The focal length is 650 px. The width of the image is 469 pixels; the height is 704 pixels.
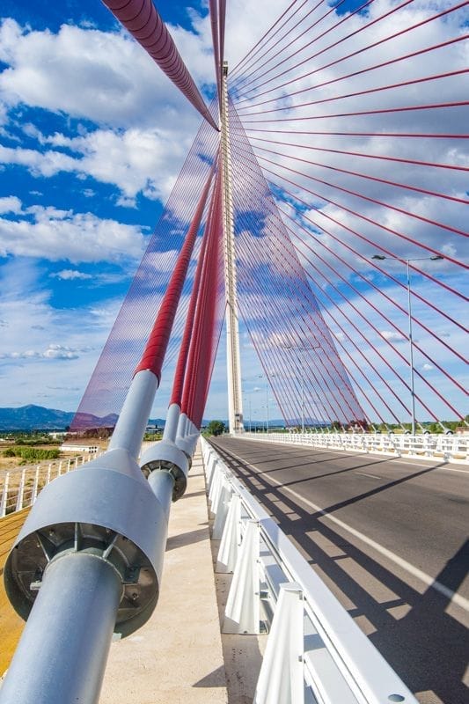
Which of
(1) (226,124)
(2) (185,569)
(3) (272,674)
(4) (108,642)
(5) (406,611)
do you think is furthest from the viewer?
(1) (226,124)

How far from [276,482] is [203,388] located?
33.8ft

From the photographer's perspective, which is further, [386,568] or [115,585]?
[386,568]

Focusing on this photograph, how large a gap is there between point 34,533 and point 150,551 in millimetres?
478

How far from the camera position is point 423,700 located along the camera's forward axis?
4047 mm

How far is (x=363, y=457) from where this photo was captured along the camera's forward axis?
30562 mm

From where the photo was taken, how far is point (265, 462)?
28844 mm

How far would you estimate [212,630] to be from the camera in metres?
5.29

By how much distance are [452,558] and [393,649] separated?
344 cm

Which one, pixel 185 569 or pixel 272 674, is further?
pixel 185 569

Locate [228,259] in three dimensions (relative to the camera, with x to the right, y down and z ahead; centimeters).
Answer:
(-56, -838, 5856)

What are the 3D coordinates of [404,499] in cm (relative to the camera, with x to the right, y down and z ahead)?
(357, 310, 1365)

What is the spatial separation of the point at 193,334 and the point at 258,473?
7.91 meters

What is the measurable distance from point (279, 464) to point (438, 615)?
70.8 feet

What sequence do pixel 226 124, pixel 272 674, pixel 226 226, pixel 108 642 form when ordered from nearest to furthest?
1. pixel 108 642
2. pixel 272 674
3. pixel 226 124
4. pixel 226 226

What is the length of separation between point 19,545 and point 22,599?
42 centimetres

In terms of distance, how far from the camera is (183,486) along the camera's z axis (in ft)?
20.0

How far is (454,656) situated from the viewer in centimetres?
482

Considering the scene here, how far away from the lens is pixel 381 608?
6027mm

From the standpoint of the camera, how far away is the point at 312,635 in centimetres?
346

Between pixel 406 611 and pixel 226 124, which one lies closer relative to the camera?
pixel 406 611

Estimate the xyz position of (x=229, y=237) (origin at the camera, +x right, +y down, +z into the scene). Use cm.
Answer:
(-45, -987, 5578)

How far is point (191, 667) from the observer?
4.54m
